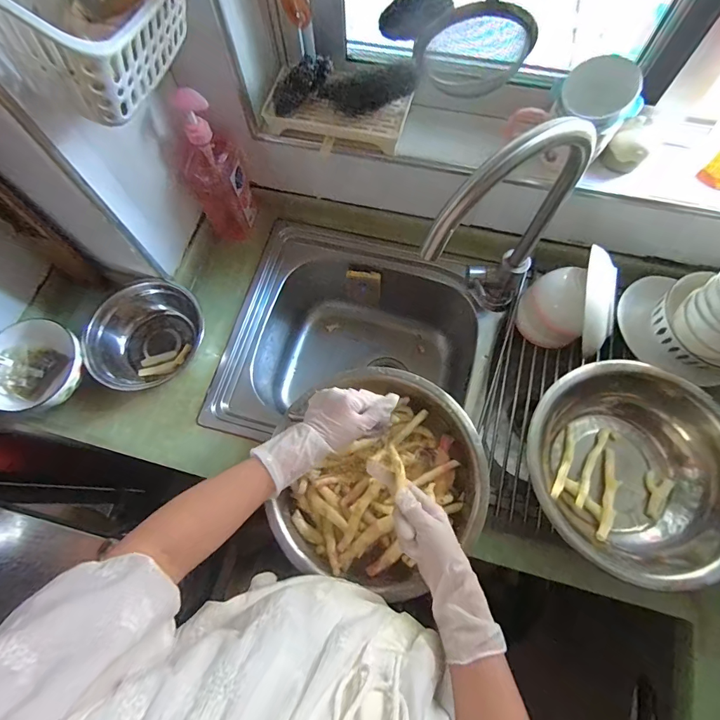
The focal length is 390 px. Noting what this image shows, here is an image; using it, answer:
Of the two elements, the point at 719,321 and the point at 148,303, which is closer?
the point at 719,321

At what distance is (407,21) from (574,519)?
0.685 metres

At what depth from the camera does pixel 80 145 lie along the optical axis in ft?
1.535

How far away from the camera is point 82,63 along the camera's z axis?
1.109ft

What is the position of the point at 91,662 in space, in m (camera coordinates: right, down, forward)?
(-0.152, 0.171, 0.220)

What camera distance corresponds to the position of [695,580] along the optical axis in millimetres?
495

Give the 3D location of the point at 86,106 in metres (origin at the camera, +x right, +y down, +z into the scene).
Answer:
(-0.268, -0.248, 0.378)

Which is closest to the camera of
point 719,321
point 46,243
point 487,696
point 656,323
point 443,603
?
point 487,696

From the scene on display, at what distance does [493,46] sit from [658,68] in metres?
0.250

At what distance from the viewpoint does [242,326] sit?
72.1 centimetres

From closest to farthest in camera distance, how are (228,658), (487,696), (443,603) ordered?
(228,658), (487,696), (443,603)

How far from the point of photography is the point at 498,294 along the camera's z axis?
2.315ft

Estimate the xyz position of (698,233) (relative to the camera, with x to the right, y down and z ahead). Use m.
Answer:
(0.496, -0.186, 0.590)

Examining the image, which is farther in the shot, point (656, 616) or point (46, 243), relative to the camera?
point (46, 243)

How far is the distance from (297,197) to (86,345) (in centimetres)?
45.2

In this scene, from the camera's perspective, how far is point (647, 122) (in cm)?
55.8

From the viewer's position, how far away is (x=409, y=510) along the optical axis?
1.496 feet

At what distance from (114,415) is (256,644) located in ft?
1.715

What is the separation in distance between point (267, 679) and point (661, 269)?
822 millimetres

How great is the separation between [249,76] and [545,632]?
105.4 cm

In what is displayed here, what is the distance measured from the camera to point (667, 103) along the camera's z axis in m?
0.550

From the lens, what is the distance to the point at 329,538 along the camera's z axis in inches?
21.62

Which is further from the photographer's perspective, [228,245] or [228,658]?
[228,245]
